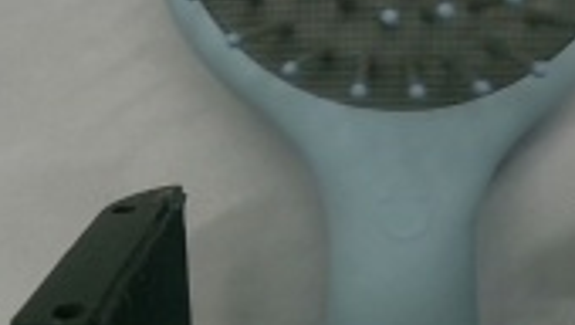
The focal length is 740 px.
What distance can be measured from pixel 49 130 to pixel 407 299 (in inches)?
2.74

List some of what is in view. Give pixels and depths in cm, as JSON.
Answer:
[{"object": "hairbrush", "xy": [410, 201], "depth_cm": 9.0}]

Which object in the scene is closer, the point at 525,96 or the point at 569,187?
the point at 525,96

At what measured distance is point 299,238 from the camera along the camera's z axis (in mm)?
121

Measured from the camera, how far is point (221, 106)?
0.12 meters

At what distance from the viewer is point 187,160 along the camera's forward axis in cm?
12.3

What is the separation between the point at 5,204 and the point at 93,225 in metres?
0.05

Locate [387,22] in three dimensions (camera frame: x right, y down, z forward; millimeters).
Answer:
(12, -17, 87)

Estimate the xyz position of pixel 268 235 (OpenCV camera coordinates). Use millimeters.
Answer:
(-3, 12, 121)

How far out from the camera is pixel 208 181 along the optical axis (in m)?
0.12

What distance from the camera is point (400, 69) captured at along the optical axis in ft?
0.29

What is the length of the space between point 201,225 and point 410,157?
0.04m

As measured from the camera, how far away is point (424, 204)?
8.9cm

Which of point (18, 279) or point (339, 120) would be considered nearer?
point (339, 120)

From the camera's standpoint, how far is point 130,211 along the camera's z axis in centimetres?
9.0

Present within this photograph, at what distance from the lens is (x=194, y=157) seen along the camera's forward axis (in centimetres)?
12.3
